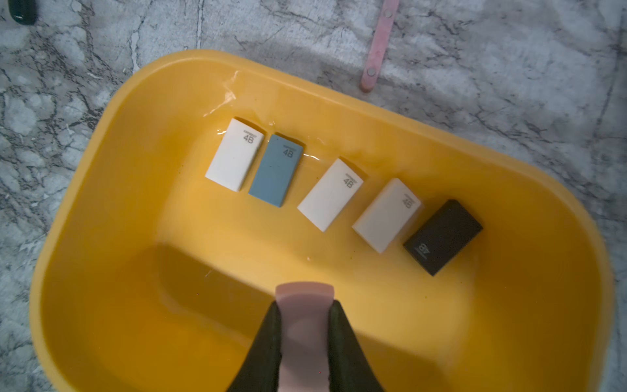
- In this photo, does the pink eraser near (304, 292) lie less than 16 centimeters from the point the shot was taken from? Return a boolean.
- True
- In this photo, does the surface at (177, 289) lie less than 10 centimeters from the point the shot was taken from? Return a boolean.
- False
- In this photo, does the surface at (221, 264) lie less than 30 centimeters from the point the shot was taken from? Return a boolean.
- True
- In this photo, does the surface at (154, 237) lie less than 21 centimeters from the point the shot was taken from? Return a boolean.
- True
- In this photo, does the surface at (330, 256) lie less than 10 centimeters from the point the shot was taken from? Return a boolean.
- False
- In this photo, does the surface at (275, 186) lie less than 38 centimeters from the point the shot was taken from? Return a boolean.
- True
